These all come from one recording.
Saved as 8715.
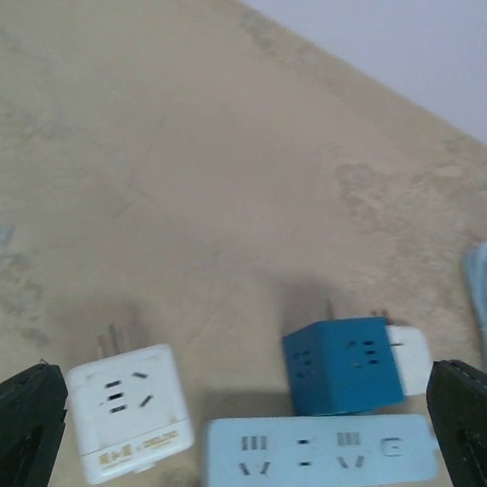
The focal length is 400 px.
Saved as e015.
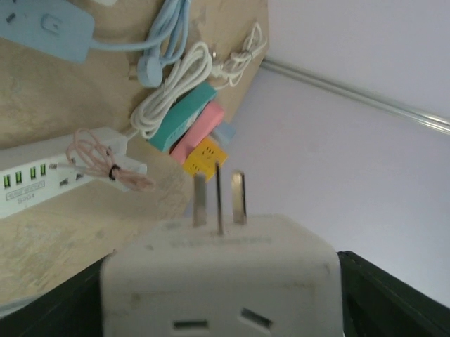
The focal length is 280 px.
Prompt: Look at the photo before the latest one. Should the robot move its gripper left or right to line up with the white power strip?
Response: right

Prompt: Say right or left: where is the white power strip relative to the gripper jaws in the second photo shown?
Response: left

